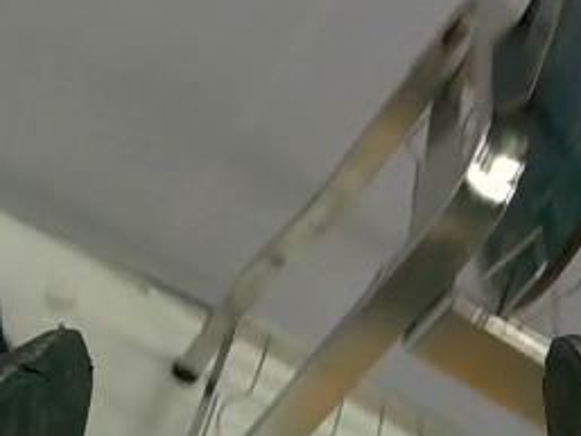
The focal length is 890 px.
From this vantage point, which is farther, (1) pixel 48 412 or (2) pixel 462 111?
(2) pixel 462 111

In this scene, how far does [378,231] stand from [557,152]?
16.49 inches

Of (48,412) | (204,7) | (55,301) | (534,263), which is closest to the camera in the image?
(48,412)

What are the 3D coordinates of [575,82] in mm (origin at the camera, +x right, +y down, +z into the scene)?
(103, -49, 317)

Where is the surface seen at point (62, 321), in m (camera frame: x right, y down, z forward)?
(-0.175, 0.081, 0.695)

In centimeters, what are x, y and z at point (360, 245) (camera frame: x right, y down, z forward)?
(6.0, 2.3, 74.7)

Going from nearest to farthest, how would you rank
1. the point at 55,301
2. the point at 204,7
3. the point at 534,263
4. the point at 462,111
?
the point at 534,263 < the point at 462,111 < the point at 204,7 < the point at 55,301

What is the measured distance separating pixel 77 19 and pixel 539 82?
0.42 metres

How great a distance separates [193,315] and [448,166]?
1.551 ft

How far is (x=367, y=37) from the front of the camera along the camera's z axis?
64.1 centimetres

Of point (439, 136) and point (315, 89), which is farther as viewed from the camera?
point (315, 89)

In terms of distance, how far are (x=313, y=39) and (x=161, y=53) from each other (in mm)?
114

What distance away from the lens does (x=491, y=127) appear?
31.5 cm

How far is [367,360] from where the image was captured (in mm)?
336

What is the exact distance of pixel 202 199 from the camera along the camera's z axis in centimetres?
74.1

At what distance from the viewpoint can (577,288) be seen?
0.72m

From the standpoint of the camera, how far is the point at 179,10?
649 millimetres

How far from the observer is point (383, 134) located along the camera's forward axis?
1.647 feet

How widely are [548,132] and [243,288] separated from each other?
1.156 feet

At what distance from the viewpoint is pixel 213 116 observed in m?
0.70

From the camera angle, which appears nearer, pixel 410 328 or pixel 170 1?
pixel 410 328

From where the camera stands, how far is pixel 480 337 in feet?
1.03

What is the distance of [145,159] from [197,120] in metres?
0.06
